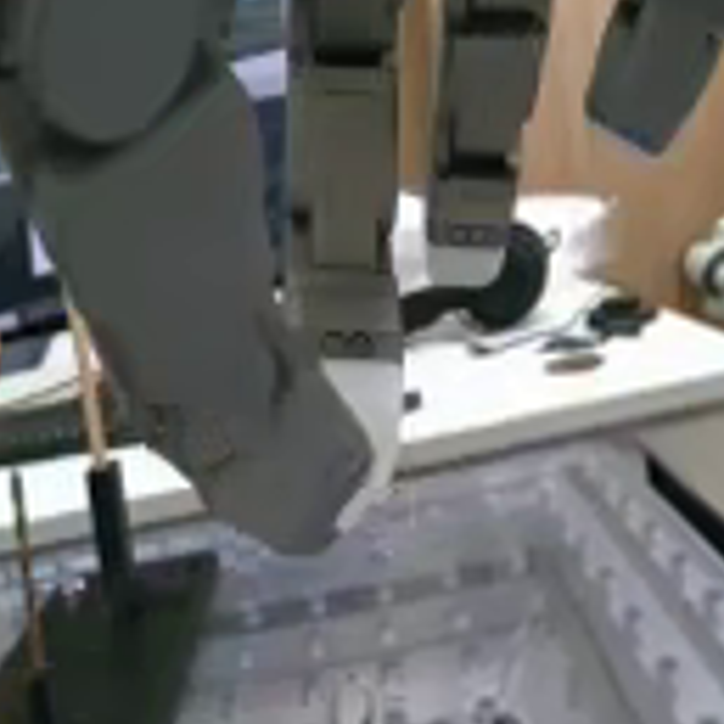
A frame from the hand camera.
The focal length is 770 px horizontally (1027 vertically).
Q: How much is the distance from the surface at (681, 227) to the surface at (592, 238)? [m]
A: 1.59 meters.
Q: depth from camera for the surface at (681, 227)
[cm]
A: 250 centimeters.
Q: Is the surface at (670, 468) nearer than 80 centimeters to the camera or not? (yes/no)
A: Yes.
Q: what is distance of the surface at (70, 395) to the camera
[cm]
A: 106 centimeters.
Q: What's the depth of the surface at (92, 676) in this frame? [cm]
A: 25 centimeters.
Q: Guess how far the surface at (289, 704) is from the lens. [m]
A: 0.23 meters.
